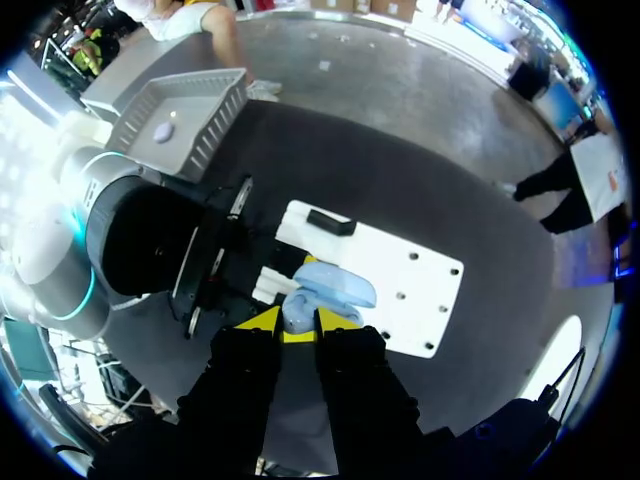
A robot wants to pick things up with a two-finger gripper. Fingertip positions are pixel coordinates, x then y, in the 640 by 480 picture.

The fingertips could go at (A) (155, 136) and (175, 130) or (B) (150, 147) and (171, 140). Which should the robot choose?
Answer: A

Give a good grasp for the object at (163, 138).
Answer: [[154, 146], [176, 121]]

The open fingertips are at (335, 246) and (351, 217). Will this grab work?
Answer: Yes

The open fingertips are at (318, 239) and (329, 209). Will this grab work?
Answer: Yes

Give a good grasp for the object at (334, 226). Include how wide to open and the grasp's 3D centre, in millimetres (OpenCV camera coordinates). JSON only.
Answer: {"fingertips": [[325, 240], [335, 213]], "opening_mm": 40, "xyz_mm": [31, -9, 292]}

